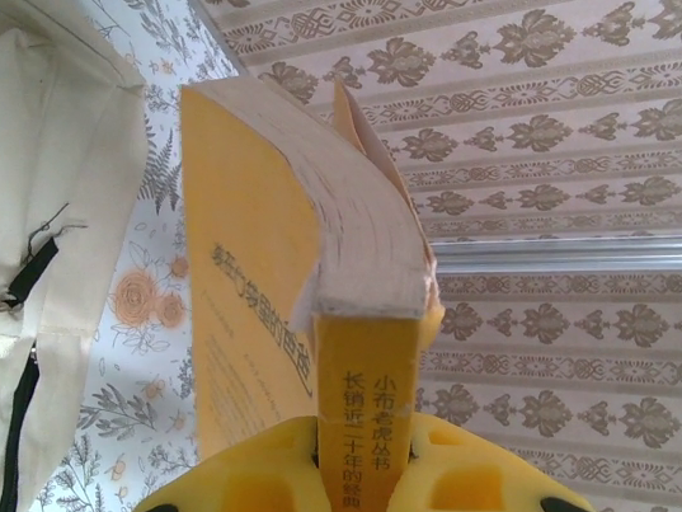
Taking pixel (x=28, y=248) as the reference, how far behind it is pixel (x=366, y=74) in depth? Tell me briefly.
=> In this image, pixel (x=366, y=74) is behind pixel (x=28, y=248) by roughly 265 mm.
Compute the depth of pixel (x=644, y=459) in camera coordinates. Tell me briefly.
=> From the lens, pixel (x=644, y=459) is about 652 mm away.
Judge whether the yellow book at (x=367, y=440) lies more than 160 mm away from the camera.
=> No.
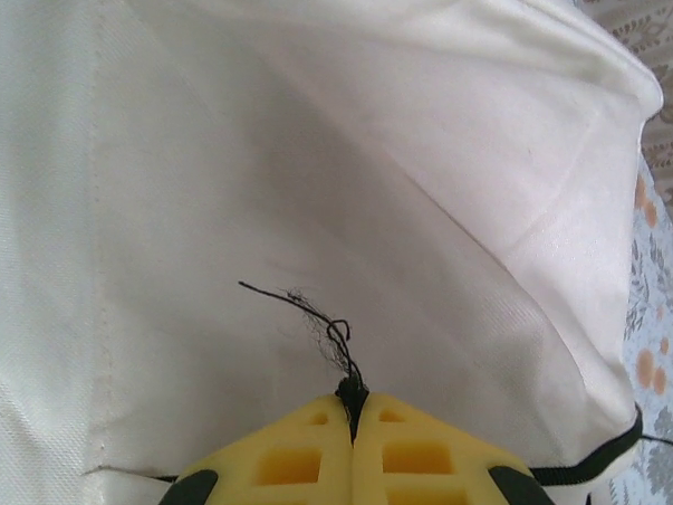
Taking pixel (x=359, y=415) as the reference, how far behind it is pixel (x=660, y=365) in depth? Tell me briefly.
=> In this image, pixel (x=660, y=365) is behind pixel (x=359, y=415) by roughly 370 mm.
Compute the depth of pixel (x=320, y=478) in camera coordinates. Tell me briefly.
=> From the lens, pixel (x=320, y=478) is about 62 mm away.
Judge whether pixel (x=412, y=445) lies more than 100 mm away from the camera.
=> No.
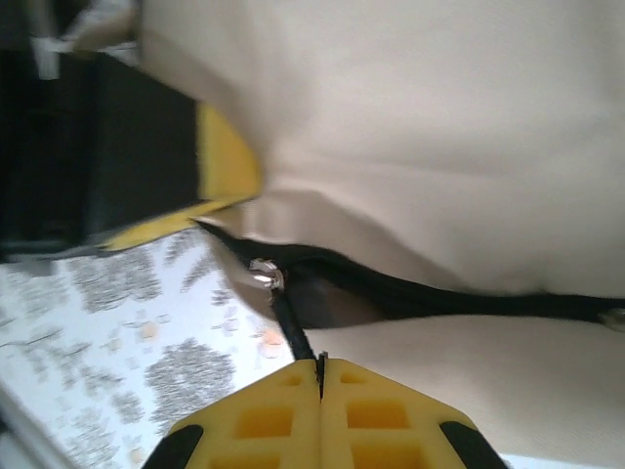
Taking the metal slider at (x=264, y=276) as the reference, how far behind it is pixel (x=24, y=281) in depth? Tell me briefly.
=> In this image, pixel (x=24, y=281) is behind the metal slider at (x=264, y=276) by roughly 78 mm.
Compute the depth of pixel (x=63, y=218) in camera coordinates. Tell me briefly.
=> From the lens, pixel (x=63, y=218) is about 110 mm away.
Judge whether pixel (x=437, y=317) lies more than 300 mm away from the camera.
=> No.
